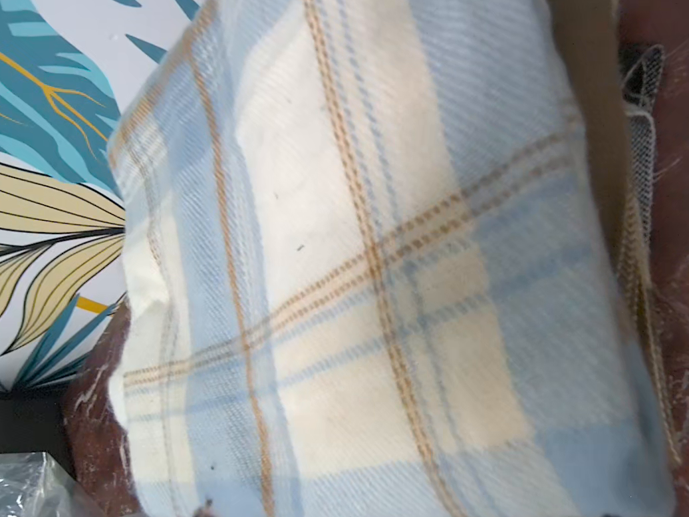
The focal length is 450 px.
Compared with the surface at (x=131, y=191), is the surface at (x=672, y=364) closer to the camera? Yes
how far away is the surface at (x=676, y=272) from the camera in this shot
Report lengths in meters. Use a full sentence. Along the camera's viewing axis, the surface at (x=676, y=272) is 0.174 metres out.
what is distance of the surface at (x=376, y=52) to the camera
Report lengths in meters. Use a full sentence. The z-distance from the camera to the surface at (x=376, y=52) is 0.140 metres.
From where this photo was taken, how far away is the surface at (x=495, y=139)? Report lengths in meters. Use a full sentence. The surface at (x=495, y=139) appears at a camera distance of 0.122 metres.
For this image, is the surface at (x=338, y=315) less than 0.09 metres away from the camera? No
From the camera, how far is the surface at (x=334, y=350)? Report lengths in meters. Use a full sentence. From where the picture was taken, the surface at (x=334, y=350) is about 0.159 metres away.
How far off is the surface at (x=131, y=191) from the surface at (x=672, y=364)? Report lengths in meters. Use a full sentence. The estimated distance from the surface at (x=131, y=191) to the surface at (x=672, y=364) is 0.321 metres.
